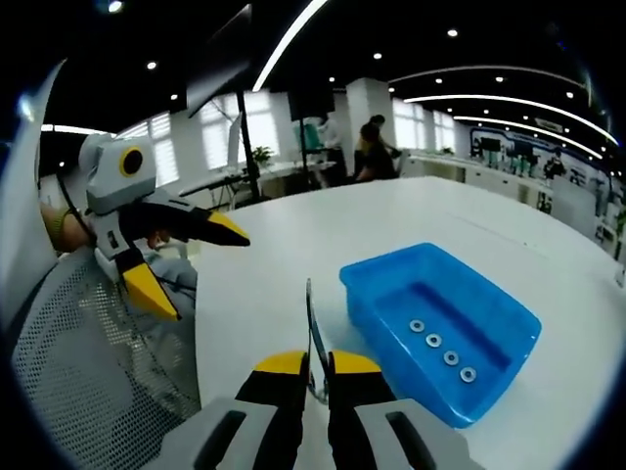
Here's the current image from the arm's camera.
Relative to the camera, is the blue container at pixel 385,267 farther off than the surface at 164,206?
yes
What's the range from the camera to the surface at 431,333 in meters? No need to be exact.
0.17 m
distance the surface at 264,255 and the blue container at pixel 385,267
Use meters. No need to be exact.
0.21 m
Estimate, in the real 3D scene, the distance from the surface at 218,124 to the surface at 482,280. Use meters. No need to be exact.
4.49 m
If I'm looking through this camera, how far away is the surface at 482,311 in meters? No need to be exact.
0.14 m
